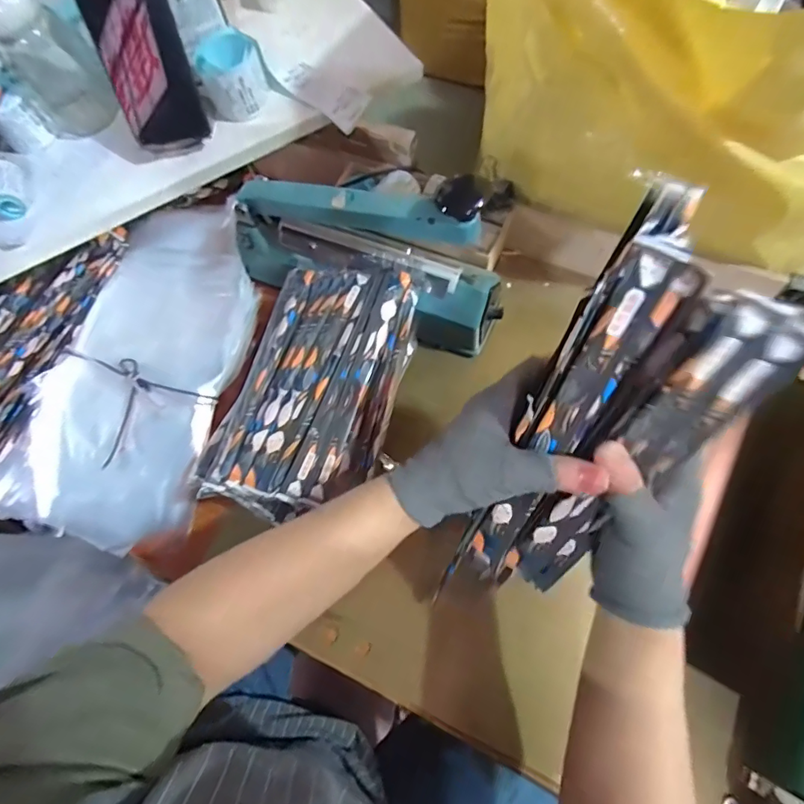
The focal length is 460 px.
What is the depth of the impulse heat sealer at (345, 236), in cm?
47.1
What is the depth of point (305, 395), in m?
0.417
